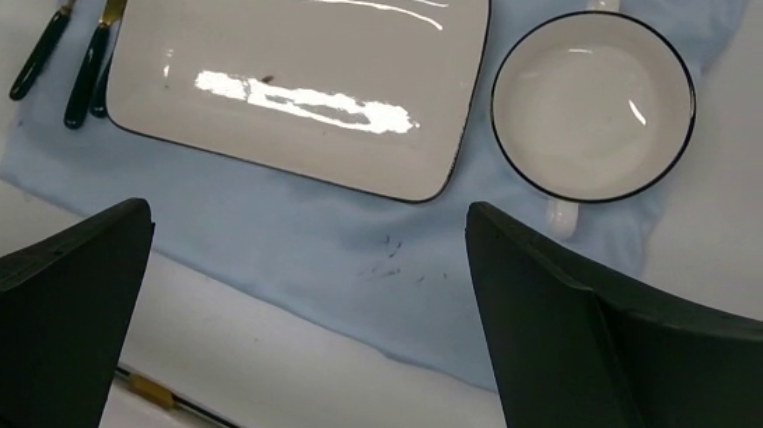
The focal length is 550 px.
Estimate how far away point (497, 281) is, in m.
0.121
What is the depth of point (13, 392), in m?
0.088
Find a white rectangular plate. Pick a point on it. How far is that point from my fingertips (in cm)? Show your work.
Where the fingertips would meet: pixel (305, 213), depth ~ 14.9 cm
White rectangular plate: pixel (322, 62), depth ~ 37.2 cm
Forward = object depth - fingertip depth = 37.2 - 14.9 = 22.3 cm
Right of the fingertips ~ 0.3 cm
Down from the fingertips ~ -7.4 cm
Total distance = sqrt(forward**2 + right**2 + down**2) = sqrt(22.3**2 + 0.3**2 + (-7.4)**2) = 23.5 cm
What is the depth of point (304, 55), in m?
0.376
